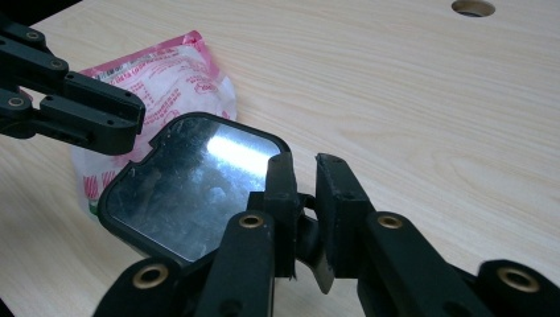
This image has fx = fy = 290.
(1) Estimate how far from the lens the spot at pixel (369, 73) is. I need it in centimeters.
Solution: 29.9
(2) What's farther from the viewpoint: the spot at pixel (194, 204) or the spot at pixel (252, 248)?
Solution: spot at pixel (194, 204)
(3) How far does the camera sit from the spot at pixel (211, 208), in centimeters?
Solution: 12.4
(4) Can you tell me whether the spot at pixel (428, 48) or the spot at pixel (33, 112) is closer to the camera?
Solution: spot at pixel (33, 112)
